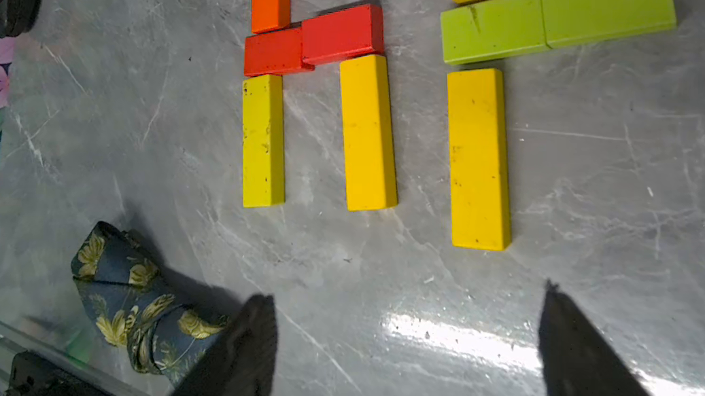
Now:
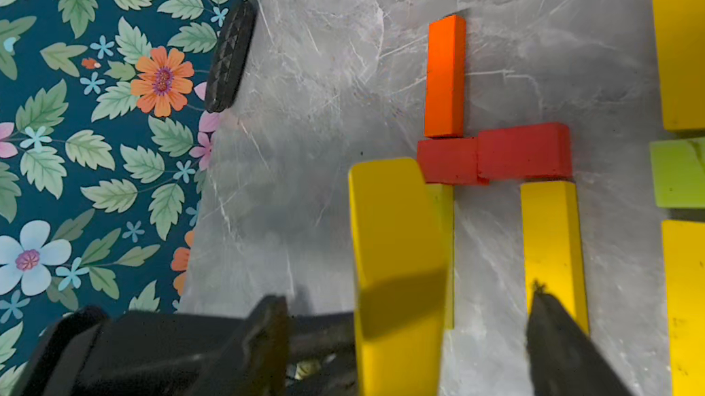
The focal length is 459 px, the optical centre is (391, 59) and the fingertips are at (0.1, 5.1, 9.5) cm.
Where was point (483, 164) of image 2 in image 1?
[307, 50]
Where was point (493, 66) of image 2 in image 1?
out of view
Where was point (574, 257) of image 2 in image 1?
[383, 116]
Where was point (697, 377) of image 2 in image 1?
[467, 185]
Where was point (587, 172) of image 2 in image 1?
[395, 46]
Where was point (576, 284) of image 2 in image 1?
[384, 138]
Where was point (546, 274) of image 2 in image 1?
[360, 135]
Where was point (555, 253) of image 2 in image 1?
[368, 116]
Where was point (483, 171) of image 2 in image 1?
[307, 57]
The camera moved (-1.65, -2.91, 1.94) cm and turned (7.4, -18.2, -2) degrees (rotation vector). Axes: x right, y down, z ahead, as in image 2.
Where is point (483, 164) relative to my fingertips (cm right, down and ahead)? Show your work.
In image 1: (307, 50)
Lens distortion: small, but non-square pixels can throw off triangulation
Estimated depth ≈ 30.4 cm
Right of the camera ≈ 6.1 cm
Down from the camera ≈ 6.5 cm
Offset = (right, down, depth) - fingertips = (6.1, 6.5, 30.4) - (0.1, 5.1, 9.5) = (6.0, 1.4, 20.9) cm
Would the fingertips close on that exact spot? no
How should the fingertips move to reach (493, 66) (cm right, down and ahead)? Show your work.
In image 1: out of view, so can't triangulate
Estimated depth ≈ 33.5 cm
Right of the camera = (x - centre x) · depth / focal length = (493 - 391) · 33.5 / 459 = 7.4 cm
Down from the camera = (y - centre y) · depth / focal length = (66 - 59) · 33.5 / 459 = 0.5 cm
Offset = (right, down, depth) - fingertips = (7.4, 0.5, 33.5) - (0.1, 5.1, 9.5) = (7.3, -4.6, 24.0) cm
Would the fingertips close on that exact spot? no
